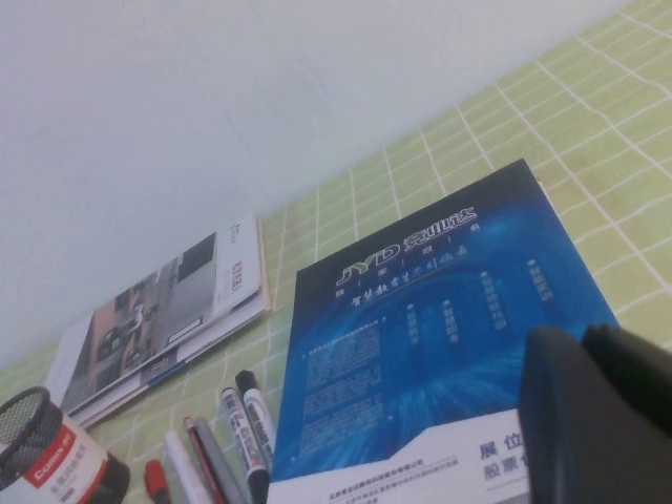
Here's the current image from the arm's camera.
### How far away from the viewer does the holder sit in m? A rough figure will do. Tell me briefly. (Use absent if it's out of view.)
The depth is 0.47 m.

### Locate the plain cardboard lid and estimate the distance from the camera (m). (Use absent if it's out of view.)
absent

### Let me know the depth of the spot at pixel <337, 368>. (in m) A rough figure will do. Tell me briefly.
Maybe 0.41 m.

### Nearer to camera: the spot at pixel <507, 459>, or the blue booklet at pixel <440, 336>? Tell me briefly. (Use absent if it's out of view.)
The spot at pixel <507, 459> is nearer.

